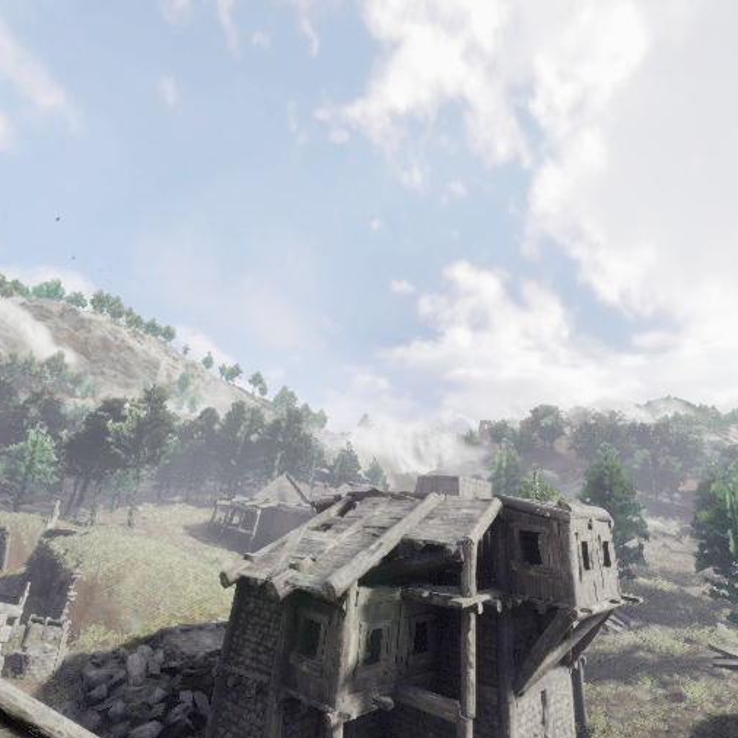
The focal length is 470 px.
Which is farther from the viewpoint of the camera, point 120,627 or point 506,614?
point 120,627

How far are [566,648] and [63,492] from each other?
85.3 meters

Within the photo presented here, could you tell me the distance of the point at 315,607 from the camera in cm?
1389

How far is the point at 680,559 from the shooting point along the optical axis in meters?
49.0

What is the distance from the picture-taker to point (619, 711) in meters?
19.6

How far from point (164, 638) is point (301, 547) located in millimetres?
12004

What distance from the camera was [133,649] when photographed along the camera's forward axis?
22680 millimetres

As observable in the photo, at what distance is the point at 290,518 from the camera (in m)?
46.6

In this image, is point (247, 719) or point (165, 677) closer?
point (247, 719)

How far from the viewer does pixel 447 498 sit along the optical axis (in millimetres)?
17698

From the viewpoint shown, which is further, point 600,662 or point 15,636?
point 600,662

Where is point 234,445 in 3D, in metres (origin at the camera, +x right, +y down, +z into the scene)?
(-19.54, 11.52, 68.24)

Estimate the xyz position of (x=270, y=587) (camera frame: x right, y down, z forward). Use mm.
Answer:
(-2943, 6629, 14008)

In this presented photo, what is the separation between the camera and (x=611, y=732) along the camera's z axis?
59.7 feet

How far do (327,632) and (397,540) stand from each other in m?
3.33

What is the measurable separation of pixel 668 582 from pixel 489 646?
36.3 m

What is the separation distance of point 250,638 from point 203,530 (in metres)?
39.3

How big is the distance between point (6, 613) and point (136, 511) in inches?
1792

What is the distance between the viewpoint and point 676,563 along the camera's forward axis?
4836 cm

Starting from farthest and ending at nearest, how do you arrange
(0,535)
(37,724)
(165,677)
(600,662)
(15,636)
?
(0,535), (600,662), (15,636), (165,677), (37,724)

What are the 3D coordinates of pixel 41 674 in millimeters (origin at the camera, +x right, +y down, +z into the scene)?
(-13920, 13124, 20051)

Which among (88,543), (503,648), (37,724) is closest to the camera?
(37,724)

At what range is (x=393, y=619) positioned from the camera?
14.4 meters
